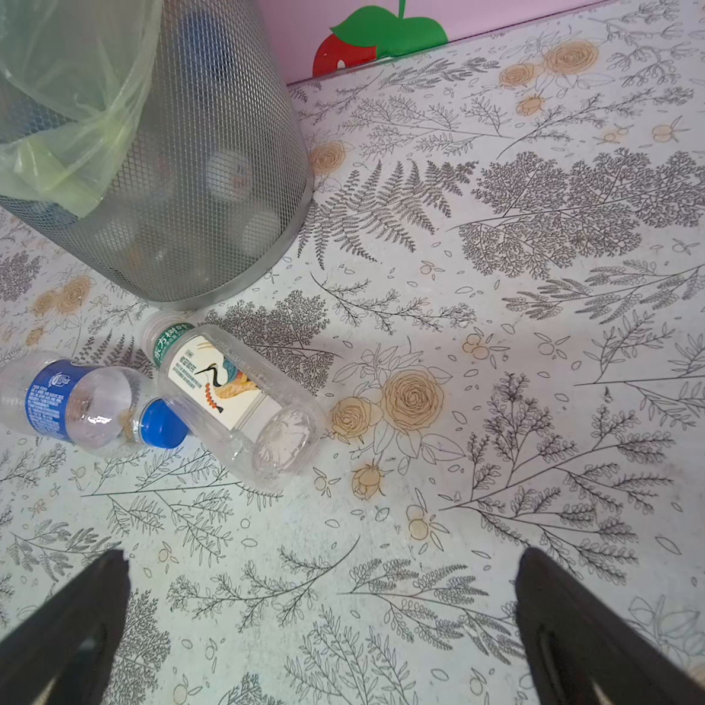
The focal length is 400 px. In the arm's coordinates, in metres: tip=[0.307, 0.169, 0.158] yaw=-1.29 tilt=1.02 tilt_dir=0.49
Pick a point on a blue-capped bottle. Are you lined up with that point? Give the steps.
Blue-capped bottle: pixel (93, 406)
Going straight down, the gripper lands at: (406, 583)
Error right in the picture ≈ -0.194 m
Error up in the picture ≈ 0.102 m
Picture right, in the arm's axes = (cos(yaw), sin(yaw)) = (cos(-1.29), sin(-1.29)) = (0.277, -0.961)
Picture up, in the arm's axes = (-sin(yaw), cos(yaw)) = (0.961, 0.277)
Move = error right × picture right + error up × picture up = -0.194 × (0.277, -0.961) + 0.102 × (0.961, 0.277) = (0.044, 0.215) m
New position = tip + move = (0.307, 0.169) + (0.044, 0.215) = (0.351, 0.384) m
Distance to move = √(0.044² + 0.215²) = 0.219 m
Lined up (within 0.02 m)? 0.219 ≥ 0.02, so no
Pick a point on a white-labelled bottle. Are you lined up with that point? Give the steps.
White-labelled bottle: pixel (248, 411)
Going straight down, the gripper lands at: (406, 583)
Error right in the picture ≈ -0.065 m
Error up in the picture ≈ 0.075 m
Picture right, in the arm's axes = (cos(yaw), sin(yaw)) = (cos(-1.29), sin(-1.29)) = (0.277, -0.961)
Picture up, in the arm's axes = (-sin(yaw), cos(yaw)) = (0.961, 0.277)
Move = error right × picture right + error up × picture up = -0.065 × (0.277, -0.961) + 0.075 × (0.961, 0.277) = (0.054, 0.083) m
New position = tip + move = (0.307, 0.169) + (0.054, 0.083) = (0.361, 0.252) m
Distance to move = √(0.054² + 0.083²) = 0.099 m
Lined up (within 0.02 m)? 0.099 ≥ 0.02, so no
